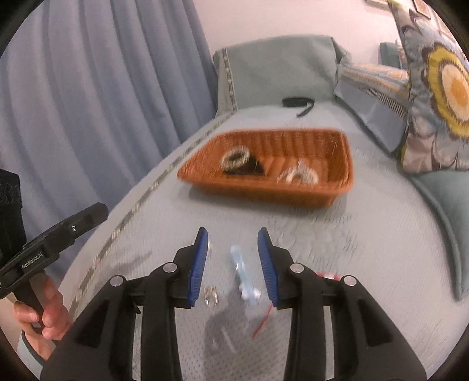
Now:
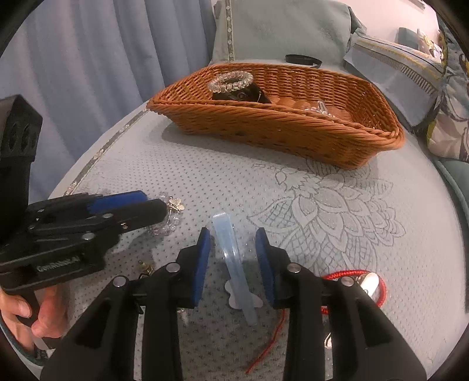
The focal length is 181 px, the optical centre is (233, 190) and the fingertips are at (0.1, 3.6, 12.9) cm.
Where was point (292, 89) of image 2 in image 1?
[282, 149]
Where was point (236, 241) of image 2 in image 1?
[244, 262]
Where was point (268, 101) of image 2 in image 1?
[262, 169]
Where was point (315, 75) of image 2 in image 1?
[298, 136]
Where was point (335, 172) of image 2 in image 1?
[310, 213]
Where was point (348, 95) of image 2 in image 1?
[325, 147]
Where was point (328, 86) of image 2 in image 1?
[309, 142]
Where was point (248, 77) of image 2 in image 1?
[246, 153]
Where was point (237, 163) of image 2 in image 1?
[243, 215]
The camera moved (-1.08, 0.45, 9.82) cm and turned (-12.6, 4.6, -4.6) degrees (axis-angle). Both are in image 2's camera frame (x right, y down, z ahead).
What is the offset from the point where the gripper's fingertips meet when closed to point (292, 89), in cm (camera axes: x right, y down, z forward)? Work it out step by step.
In image 1: (282, 149)
Lens distortion: too large to triangulate
Depth by eye ≈ 24.7 cm
Right of the camera ≈ 9.5 cm
Down from the camera ≈ -16.1 cm
Offset = (right, down, depth) - fingertips = (9.5, -16.1, 24.7) - (0.1, 3.6, 12.9) = (9.4, -19.7, 11.8) cm
Between the fingers? no
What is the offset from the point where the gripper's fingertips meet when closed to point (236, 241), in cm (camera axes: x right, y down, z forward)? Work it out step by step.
In image 1: (244, 262)
Lens distortion: too large to triangulate
Depth by eye ≈ 12.7 cm
Right of the camera = (x - centre x) × depth / focal length = (236 - 233) × 12.7 / 181 = 0.2 cm
Down from the camera = (y - centre y) × depth / focal length = (241 - 190) × 12.7 / 181 = 3.6 cm
Offset = (right, down, depth) - fingertips = (0.2, 3.6, 12.7) - (0.1, 3.6, 12.9) = (0.1, 0.0, -0.2) cm
Between the fingers? yes
